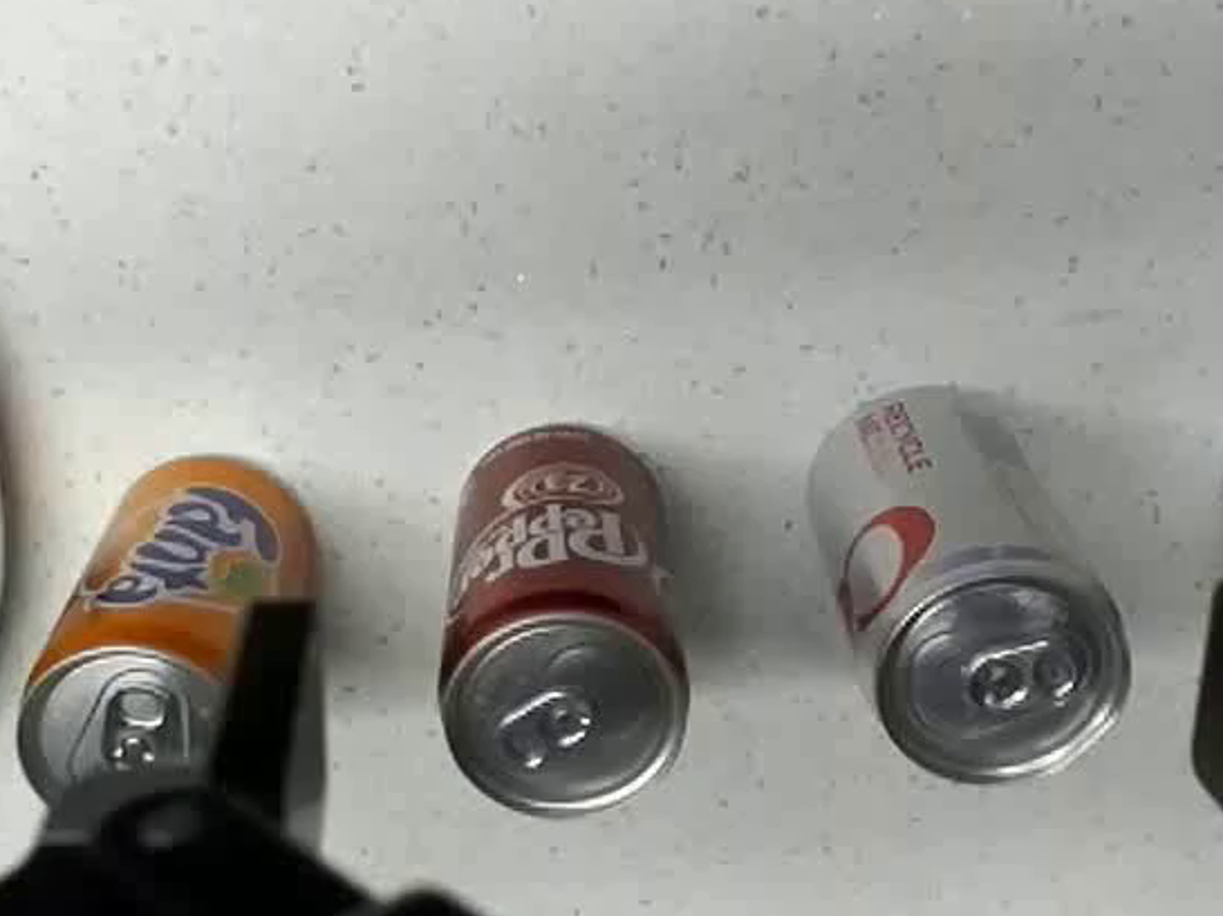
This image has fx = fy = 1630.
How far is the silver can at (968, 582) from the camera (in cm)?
34.5
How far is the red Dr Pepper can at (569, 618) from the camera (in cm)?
36.0
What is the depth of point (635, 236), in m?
0.423
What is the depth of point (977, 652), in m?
0.350
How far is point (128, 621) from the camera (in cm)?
37.0
